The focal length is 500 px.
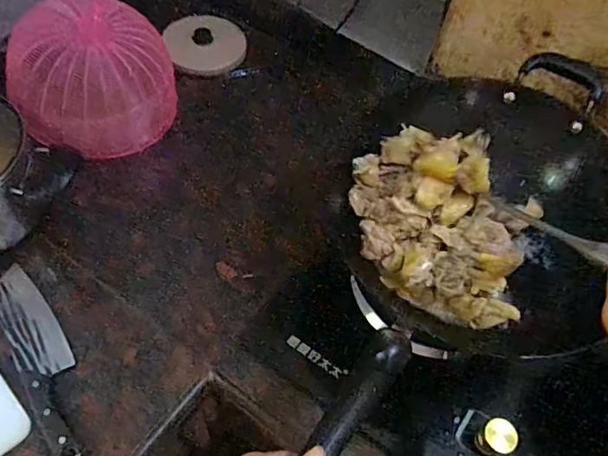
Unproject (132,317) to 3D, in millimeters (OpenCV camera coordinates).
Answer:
(-229, 119, 644)

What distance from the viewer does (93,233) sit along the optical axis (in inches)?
27.61

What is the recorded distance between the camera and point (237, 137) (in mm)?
872

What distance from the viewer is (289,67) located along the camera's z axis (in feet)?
3.043

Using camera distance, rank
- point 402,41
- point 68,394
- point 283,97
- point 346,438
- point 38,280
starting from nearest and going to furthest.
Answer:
point 346,438 < point 68,394 < point 38,280 < point 402,41 < point 283,97

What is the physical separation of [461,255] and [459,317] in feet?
0.234

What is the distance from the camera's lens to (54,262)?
67.1 cm

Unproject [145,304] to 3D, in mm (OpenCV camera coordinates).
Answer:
(-214, 104, 657)

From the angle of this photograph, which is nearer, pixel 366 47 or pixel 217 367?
pixel 217 367

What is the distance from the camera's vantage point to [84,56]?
2.314ft

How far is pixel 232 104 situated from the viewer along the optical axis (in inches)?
35.58

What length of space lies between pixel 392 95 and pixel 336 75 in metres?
0.108

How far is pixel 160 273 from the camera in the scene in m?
0.687

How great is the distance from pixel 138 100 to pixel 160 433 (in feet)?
1.545

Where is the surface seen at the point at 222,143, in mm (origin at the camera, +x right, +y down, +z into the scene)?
(-140, -141, 859)

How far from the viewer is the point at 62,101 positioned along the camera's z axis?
70.3 cm

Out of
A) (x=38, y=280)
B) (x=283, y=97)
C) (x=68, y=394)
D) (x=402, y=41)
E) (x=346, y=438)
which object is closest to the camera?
(x=346, y=438)

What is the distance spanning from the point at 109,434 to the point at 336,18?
2.353 feet

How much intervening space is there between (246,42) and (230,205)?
1.190 feet

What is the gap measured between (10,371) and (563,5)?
822 millimetres

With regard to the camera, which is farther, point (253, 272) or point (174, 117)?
point (174, 117)

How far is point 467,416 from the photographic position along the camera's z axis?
593 mm

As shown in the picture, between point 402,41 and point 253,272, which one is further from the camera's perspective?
point 402,41
